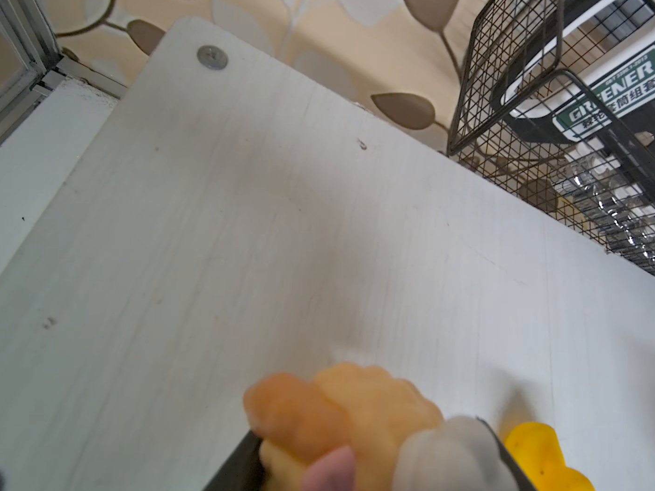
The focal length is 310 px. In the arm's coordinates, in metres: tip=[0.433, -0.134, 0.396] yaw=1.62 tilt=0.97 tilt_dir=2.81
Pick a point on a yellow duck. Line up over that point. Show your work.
Yellow duck: at (562, 485)
Spot straight below the gripper: (333, 428)
Error right in the image ≈ 0.091 m
Error up in the image ≈ -0.022 m
Image right, in the arm's axes = (cos(yaw), sin(yaw)) = (cos(1.62), sin(1.62)) = (-0.049, 0.999)
Image up, in the arm's axes = (-sin(yaw), cos(yaw)) = (-0.999, -0.049)
Move = error right × image right + error up × image up = 0.091 × (-0.049, 0.999) + (-0.022) × (-0.999, -0.049) = (0.018, 0.092) m
New position = tip + move = (0.433, -0.134) + (0.018, 0.092) = (0.451, -0.042) m
Distance to move = √(0.018² + 0.092²) = 0.094 m
Lined up before the move (within 0.02 m)? 0.094 ≥ 0.02, so no
